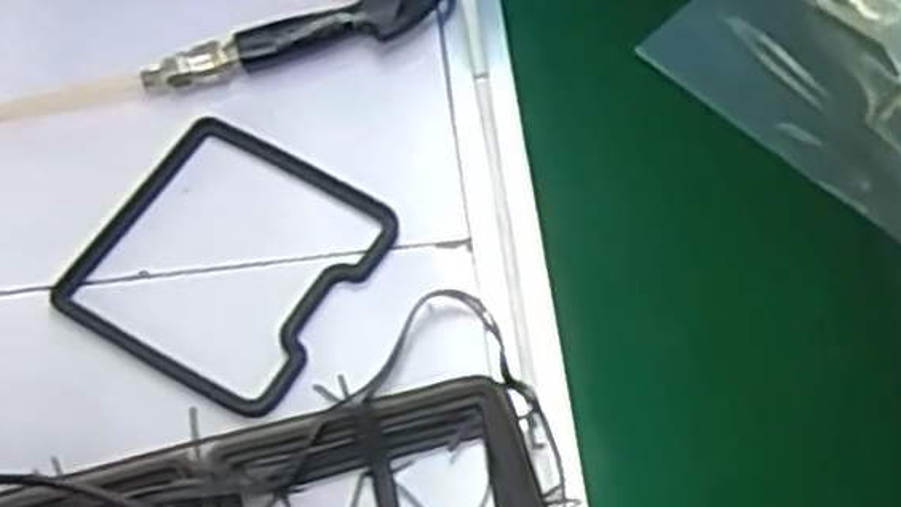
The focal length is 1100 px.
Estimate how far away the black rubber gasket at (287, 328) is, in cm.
61.9
